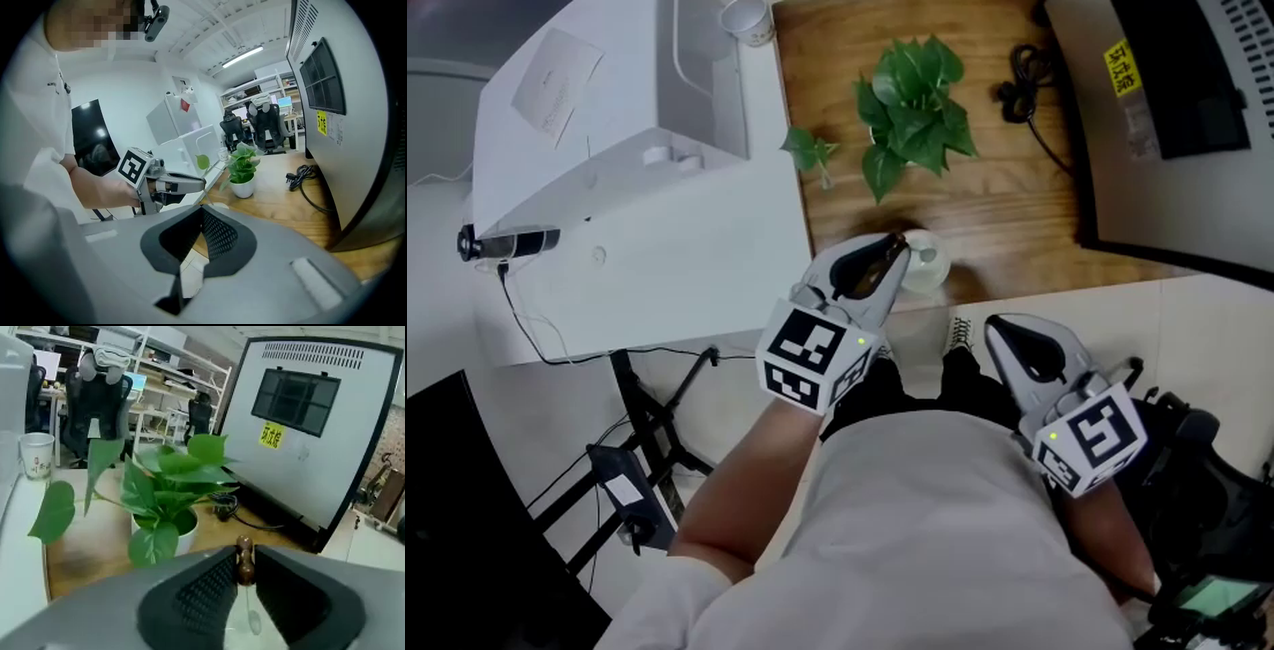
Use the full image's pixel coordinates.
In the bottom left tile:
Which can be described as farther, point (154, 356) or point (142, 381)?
point (154, 356)

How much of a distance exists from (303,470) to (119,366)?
4.546 feet

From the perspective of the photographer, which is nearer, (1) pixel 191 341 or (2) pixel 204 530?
(2) pixel 204 530

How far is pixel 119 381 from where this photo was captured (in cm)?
118.6

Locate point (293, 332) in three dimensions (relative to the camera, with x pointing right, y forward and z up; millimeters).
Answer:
(1510, 2088, 2784)

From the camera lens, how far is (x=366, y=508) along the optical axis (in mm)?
2611

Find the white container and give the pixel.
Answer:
(264,646)

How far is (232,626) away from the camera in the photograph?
0.21 m

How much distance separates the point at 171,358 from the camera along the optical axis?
304.9cm

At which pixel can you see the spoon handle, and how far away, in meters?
[244,560], 0.107 meters

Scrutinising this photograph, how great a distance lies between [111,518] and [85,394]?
50.67 inches

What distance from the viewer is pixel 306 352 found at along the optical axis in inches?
11.17

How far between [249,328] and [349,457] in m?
4.18

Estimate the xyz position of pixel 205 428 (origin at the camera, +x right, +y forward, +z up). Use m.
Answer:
(0.038, 2.759, 0.960)

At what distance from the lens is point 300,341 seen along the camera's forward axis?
0.29m

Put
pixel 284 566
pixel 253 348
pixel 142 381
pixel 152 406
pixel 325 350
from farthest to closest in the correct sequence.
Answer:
pixel 152 406, pixel 142 381, pixel 253 348, pixel 325 350, pixel 284 566

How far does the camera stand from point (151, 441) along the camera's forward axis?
339.4 centimetres

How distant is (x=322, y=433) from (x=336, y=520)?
187 mm

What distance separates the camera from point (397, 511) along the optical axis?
207.9 centimetres
